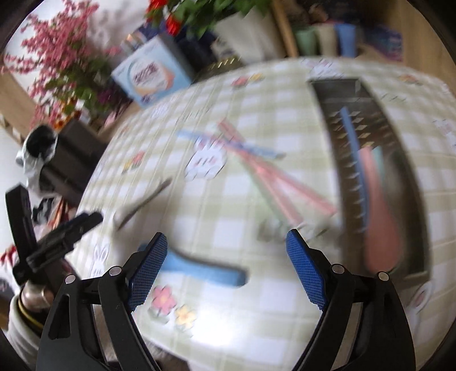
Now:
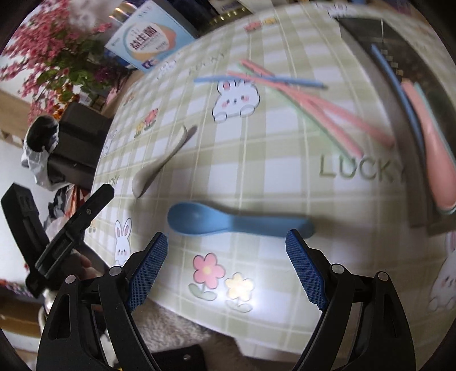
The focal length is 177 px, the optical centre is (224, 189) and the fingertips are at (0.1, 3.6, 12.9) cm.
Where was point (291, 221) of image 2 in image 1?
[229, 272]
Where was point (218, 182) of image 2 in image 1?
[179, 232]
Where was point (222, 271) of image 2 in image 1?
[174, 302]
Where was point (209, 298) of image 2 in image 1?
[162, 322]
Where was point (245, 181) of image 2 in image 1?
[199, 235]
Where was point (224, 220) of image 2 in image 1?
[180, 262]
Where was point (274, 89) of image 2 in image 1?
[238, 156]
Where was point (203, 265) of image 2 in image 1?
[160, 295]
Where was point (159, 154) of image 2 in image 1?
[139, 197]
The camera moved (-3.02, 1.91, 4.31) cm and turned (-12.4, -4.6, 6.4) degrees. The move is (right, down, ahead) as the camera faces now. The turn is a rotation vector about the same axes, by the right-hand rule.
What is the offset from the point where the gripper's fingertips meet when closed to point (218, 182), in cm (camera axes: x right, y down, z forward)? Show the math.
In image 1: (179, 232)
Lens distortion: too large to triangulate
Estimated depth: about 19.2 cm
Right of the camera = (x - centre x) * depth / focal length = (218 - 224) * 19.2 / 177 = -0.7 cm
Down from the camera = (y - centre y) * depth / focal length = (182 - 189) * 19.2 / 177 = -0.8 cm
Offset = (right, down, depth) - fingertips = (-0.7, -0.8, 19.2) - (0.1, 3.6, 12.9) = (-0.8, -4.4, 6.3) cm
Is that point where the fingertips would close? no
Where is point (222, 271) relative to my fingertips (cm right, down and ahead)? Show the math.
In image 1: (174, 302)
Lens distortion: too large to triangulate
Estimated depth: about 16.3 cm
Right of the camera: about -0.2 cm
Down from the camera: about 8.2 cm
Offset = (right, down, depth) - fingertips = (-0.2, 8.2, 16.3) - (0.1, 3.6, 12.9) = (-0.3, 4.6, 3.4) cm
Is that point where the fingertips would close? no
